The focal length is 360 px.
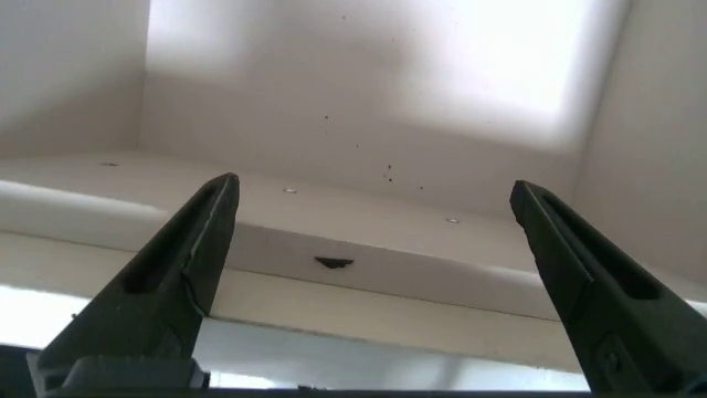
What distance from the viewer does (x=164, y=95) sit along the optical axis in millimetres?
252

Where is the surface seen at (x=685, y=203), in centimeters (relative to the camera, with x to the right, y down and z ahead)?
(17.6, 0.1, 19.0)

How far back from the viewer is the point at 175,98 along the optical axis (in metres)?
0.253

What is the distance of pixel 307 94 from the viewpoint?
256 mm

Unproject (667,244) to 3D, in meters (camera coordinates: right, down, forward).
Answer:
(0.171, 0.023, 0.195)

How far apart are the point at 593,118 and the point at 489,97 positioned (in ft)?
0.262

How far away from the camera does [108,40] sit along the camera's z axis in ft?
0.694

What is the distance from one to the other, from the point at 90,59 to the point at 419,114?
205mm

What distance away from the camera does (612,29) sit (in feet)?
0.838

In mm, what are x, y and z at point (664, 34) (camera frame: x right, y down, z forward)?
(191, -102, 219)

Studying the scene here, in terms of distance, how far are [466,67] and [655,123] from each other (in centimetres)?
11.9

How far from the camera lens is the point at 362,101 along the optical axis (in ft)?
0.849

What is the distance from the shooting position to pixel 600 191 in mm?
248

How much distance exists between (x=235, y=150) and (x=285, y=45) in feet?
0.266

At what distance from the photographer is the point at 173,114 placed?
0.835 ft

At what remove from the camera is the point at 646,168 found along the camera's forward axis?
21.6cm

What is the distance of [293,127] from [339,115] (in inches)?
1.35

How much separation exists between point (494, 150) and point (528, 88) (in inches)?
1.99
